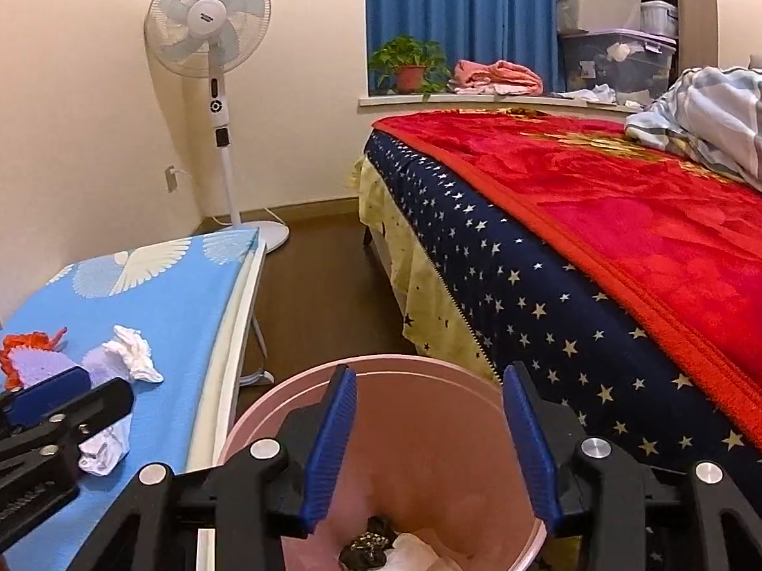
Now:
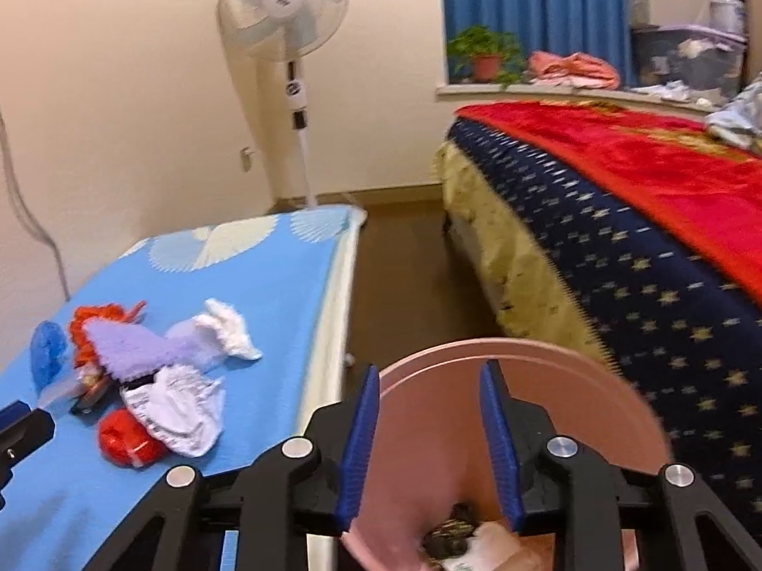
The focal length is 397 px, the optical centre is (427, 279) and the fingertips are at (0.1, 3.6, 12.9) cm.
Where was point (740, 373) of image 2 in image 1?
[606, 389]
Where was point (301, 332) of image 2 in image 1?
[198, 356]
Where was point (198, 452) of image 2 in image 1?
[104, 472]
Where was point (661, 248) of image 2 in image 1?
[535, 259]
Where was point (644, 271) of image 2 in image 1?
[517, 283]
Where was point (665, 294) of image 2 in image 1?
[538, 306]
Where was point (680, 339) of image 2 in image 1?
[554, 353]
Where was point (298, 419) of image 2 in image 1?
[191, 440]
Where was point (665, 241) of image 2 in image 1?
[540, 251]
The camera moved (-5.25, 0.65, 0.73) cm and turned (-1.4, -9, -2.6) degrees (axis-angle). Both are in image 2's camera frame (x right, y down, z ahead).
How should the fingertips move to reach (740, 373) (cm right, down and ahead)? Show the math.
Same point in image 1: (606, 389)
Lens distortion: too large to triangulate
Depth ≈ 16.8 cm
Right of the camera ≈ 17.7 cm
Down from the camera ≈ 5.3 cm
Offset = (right, down, depth) - fingertips = (17.7, 5.3, 16.8) - (0.1, 3.6, 12.9) = (17.6, 1.7, 3.9) cm
If I closed now, would that point be between the fingertips? no
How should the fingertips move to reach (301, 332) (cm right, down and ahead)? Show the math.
Same point in image 1: (198, 356)
Lens distortion: too large to triangulate
Depth ≈ 35.8 cm
Right of the camera ≈ -11.9 cm
Down from the camera ≈ 5.0 cm
Offset = (right, down, depth) - fingertips = (-11.9, 5.0, 35.8) - (0.1, 3.6, 12.9) = (-12.0, 1.4, 22.9) cm
If I closed now, would that point be between the fingertips? no
